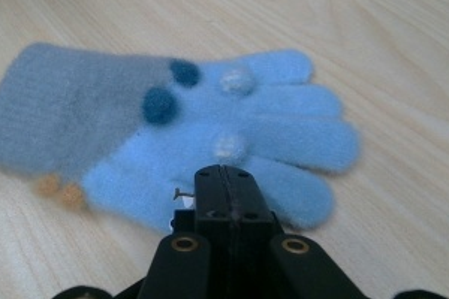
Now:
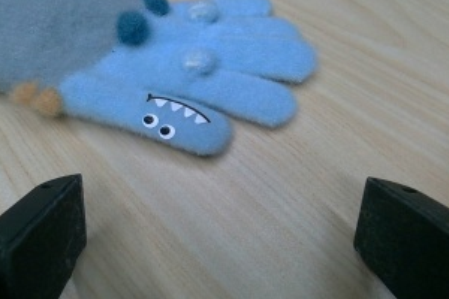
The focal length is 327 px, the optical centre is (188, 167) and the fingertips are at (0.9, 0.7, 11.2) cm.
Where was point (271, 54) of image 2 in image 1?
[310, 140]
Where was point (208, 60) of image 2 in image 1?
[241, 151]
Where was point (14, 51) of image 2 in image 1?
[35, 137]
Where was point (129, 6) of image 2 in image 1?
[156, 78]
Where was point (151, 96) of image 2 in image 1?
[179, 192]
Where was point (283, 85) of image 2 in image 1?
[321, 177]
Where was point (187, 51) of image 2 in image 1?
[218, 136]
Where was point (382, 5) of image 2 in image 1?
[439, 65]
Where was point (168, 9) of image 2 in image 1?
[198, 78]
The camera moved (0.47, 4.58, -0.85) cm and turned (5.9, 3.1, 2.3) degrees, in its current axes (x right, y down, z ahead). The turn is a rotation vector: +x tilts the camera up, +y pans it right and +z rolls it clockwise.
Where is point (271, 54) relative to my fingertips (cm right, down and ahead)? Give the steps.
Match in image 1: (310, 140)
Lens distortion: small
Corrected for the turn = (310, 140) rotated by (-5.9, -3.1, -2.3) degrees = (289, 170)
Shift in y = 170 - 54 = 116 px
Pixels from centre = 170 - 167 = 3 px
Depth = (focal length * move down - pixels from centre * move ahead) / shift = (327 * 4.58 - 3 * (-0.85)) / 116 = (1497.66 - (-2.55)) / 116 = 1500.21 / 116 = 12.9 cm
Right of the camera = (x - centre x) * depth / focal length = (271 - 188) * 12.9 / 327 = 3.3 cm
Down from the camera = (y - centre y) * depth / focal length = (54 - 167) * 12.9 / 327 = -4.5 cm
From the fingertips = (right, down, depth) - fingertips = (3.3, -4.5, 12.9) - (0.9, 0.7, 11.2) = (2.4, -5.2, 1.7) cm
Would closing now pinch that exact spot? no
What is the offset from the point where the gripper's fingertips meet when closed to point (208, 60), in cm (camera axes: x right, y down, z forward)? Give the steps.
Match in image 1: (241, 151)
Lens distortion: small
Corrected for the turn = (241, 151) rotated by (-5.9, -3.1, -2.3) degrees = (223, 183)
Shift in y = 183 - 60 = 123 px
Pixels from centre = 183 - 167 = 16 px
Depth = (focal length * move down - pixels from centre * move ahead) / shift = (327 * 4.58 - 16 * (-0.85)) / 123 = (1497.66 - (-13.6)) / 123 = 1511.26 / 123 = 12.3 cm
Right of the camera = (x - centre x) * depth / focal length = (208 - 188) * 12.3 / 327 = 0.8 cm
Down from the camera = (y - centre y) * depth / focal length = (60 - 167) * 12.3 / 327 = -4.0 cm
From the fingertips = (right, down, depth) - fingertips = (0.8, -4.0, 12.3) - (0.9, 0.7, 11.2) = (-0.1, -4.7, 1.1) cm
Would closing now pinch that exact spot? no
